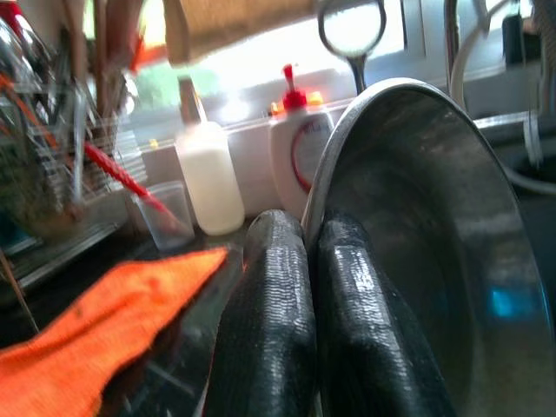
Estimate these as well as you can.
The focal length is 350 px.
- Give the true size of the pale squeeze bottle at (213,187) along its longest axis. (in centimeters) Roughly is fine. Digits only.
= 20
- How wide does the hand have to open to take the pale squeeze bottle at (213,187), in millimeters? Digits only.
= 66
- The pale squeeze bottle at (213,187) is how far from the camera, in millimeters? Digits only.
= 457
